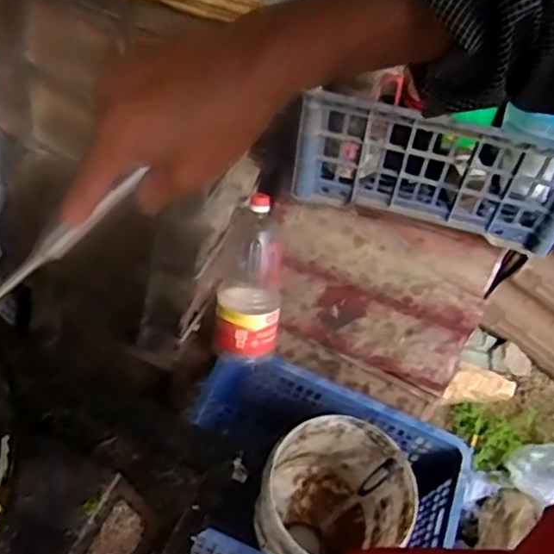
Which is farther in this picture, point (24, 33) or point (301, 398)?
point (301, 398)

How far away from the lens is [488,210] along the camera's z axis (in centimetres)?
102.9

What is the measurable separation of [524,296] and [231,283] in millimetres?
737

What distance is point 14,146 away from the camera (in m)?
1.138

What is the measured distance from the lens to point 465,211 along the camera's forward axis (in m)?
1.038

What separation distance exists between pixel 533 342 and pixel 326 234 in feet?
2.321

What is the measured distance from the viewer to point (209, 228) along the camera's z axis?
3.542 ft

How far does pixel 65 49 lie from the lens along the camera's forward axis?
3.070 ft

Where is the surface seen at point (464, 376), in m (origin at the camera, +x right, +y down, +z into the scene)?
(0.434, 0.229, 1.519)

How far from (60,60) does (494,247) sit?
75.2cm

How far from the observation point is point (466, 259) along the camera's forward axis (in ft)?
3.702

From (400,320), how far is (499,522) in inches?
23.18

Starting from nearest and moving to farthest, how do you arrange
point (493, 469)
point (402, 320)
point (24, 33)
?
point (24, 33) < point (402, 320) < point (493, 469)

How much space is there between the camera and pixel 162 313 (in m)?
1.174

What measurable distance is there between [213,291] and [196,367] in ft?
0.528

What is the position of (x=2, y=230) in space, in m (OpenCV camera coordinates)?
(-0.539, -0.091, 1.255)

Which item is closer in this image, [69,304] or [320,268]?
[320,268]

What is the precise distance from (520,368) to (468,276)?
0.561m

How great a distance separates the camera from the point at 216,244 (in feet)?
3.594

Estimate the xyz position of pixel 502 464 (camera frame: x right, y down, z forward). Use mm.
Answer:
(515, 429, 1501)

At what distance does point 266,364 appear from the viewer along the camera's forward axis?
122.9 cm

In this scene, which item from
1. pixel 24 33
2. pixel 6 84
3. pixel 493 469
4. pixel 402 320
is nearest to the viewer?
pixel 24 33
